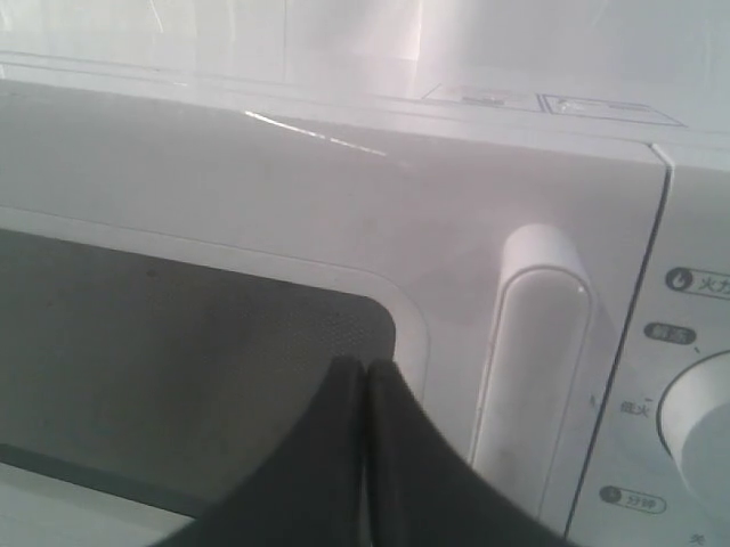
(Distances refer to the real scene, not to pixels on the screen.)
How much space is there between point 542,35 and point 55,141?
451 millimetres

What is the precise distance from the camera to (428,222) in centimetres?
15.4

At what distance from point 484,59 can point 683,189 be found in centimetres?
42.1

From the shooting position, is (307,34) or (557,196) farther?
(307,34)

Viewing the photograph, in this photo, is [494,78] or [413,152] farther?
[494,78]

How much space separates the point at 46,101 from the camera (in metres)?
0.17

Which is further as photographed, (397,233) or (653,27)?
(653,27)

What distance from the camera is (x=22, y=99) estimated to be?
17.0 centimetres

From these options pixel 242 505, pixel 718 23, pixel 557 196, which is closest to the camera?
pixel 242 505

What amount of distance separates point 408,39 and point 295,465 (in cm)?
51.8

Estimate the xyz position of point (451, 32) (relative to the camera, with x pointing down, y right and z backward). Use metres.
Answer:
(-0.203, 0.081, -0.526)

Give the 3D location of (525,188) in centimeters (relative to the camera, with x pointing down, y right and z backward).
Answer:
(-1.6, 4.2, -14.6)

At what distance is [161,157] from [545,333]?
0.12m

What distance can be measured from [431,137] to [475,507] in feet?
0.33

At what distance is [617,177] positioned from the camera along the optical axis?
141mm

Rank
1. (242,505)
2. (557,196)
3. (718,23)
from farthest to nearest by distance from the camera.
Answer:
1. (718,23)
2. (557,196)
3. (242,505)

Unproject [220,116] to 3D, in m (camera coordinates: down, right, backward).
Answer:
(-0.037, -0.040, -0.157)

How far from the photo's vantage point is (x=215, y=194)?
16.7cm

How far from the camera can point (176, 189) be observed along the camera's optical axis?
17.0 cm

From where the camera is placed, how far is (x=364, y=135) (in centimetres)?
15.0

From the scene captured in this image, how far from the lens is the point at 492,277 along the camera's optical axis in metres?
0.15

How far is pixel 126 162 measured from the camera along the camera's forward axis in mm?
170

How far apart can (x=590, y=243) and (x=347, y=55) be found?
45.5 centimetres
